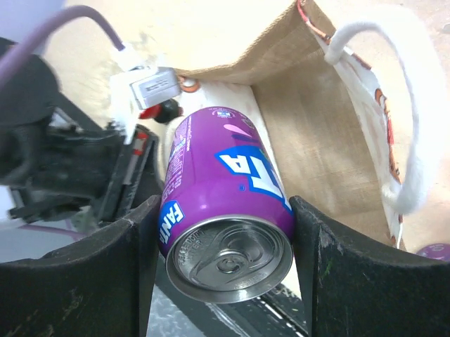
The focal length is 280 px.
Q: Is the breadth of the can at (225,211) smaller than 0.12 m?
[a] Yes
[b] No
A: a
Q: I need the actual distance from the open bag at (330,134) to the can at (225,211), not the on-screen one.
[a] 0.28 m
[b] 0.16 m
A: a
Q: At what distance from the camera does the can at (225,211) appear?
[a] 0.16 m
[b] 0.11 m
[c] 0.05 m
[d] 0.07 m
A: b
